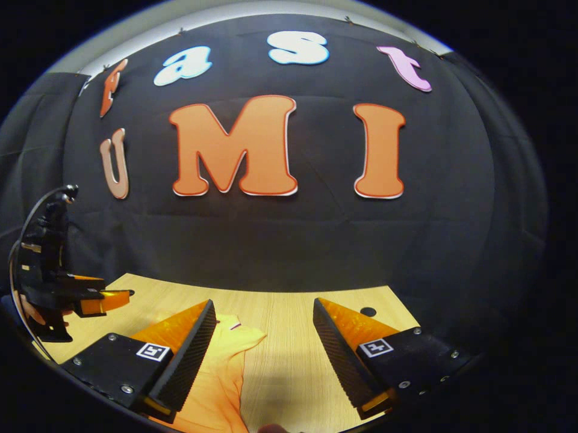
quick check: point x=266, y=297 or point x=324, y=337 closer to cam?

point x=324, y=337

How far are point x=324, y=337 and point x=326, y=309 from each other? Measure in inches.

~1.0 inches

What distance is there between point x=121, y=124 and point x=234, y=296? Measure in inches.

~32.1 inches

